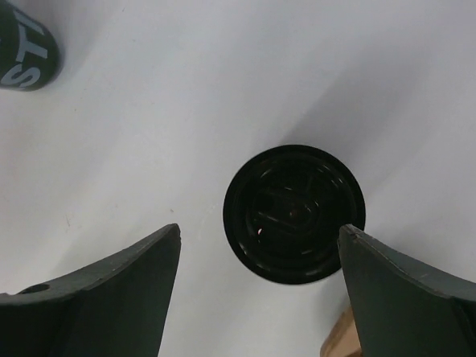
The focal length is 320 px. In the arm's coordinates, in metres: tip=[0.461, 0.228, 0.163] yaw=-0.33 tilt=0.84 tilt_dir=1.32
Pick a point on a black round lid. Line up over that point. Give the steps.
Black round lid: pixel (290, 199)
Spot straight below the gripper: (269, 213)
Error right in the image ≈ 0.015 m
Error up in the image ≈ 0.011 m
Image right, in the arm's axes = (cos(yaw), sin(yaw)) = (cos(-0.33), sin(-0.33)) = (0.946, -0.324)
Image up, in the arm's axes = (-sin(yaw), cos(yaw)) = (0.324, 0.946)
Move = error right × image right + error up × image up = 0.015 × (0.946, -0.324) + 0.011 × (0.324, 0.946) = (0.018, 0.006) m
New position = tip + move = (0.461, 0.228) + (0.018, 0.006) = (0.479, 0.234) m
Distance to move = √(0.018² + 0.006²) = 0.019 m
Lined up already (within 0.02 m)? 0.019 < 0.02, so yes
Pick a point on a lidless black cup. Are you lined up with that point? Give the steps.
Lidless black cup: pixel (29, 50)
Spot straight below the gripper: (269, 213)
Error right in the image ≈ -0.191 m
Error up in the image ≈ 0.128 m
Image right, in the arm's axes = (cos(yaw), sin(yaw)) = (cos(-0.33), sin(-0.33)) = (0.946, -0.324)
Image up, in the arm's axes = (-sin(yaw), cos(yaw)) = (0.324, 0.946)
Move = error right × image right + error up × image up = -0.191 × (0.946, -0.324) + 0.128 × (0.324, 0.946) = (-0.139, 0.183) m
New position = tip + move = (0.461, 0.228) + (-0.139, 0.183) = (0.322, 0.411) m
Distance to move = √((-0.139)² + 0.183²) = 0.230 m
Lined up (within 0.02 m)? 0.230 ≥ 0.02, so no
